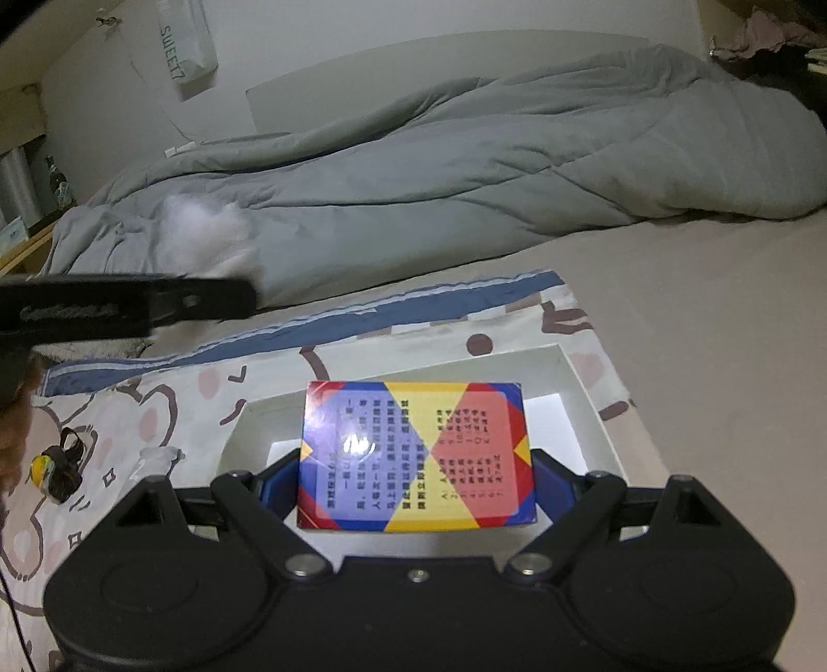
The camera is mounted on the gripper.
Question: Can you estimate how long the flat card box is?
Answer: 77 millimeters

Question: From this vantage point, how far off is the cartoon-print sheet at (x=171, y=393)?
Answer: 392 millimeters

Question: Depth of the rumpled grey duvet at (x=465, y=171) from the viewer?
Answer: 510 millimeters

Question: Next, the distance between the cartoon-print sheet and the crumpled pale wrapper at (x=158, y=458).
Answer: 93 millimeters

